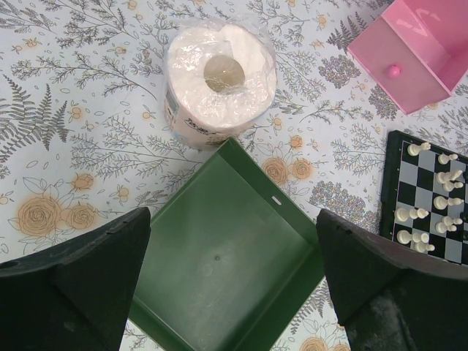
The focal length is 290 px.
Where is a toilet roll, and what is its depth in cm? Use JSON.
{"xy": [220, 67], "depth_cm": 27.2}
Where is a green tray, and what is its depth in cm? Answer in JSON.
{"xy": [231, 268], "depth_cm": 34.6}
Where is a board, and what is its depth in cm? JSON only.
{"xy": [410, 186], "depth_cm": 42.0}
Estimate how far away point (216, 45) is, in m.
0.266
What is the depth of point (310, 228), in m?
0.335
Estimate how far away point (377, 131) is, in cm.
44.1
